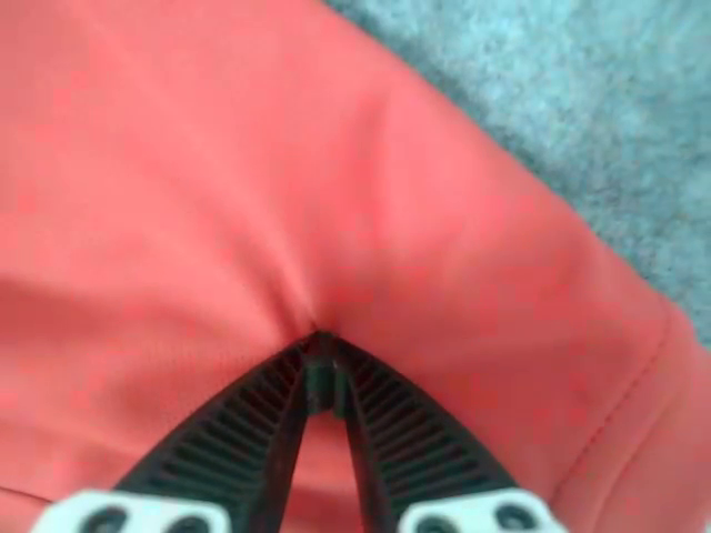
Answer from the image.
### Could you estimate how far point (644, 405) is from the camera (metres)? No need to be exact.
0.11 metres

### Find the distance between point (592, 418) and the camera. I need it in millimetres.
115 millimetres

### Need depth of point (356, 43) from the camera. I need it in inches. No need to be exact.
4 inches

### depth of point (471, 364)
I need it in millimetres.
113 millimetres

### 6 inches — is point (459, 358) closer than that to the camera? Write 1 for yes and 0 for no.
1

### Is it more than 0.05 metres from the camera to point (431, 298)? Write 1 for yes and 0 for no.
1

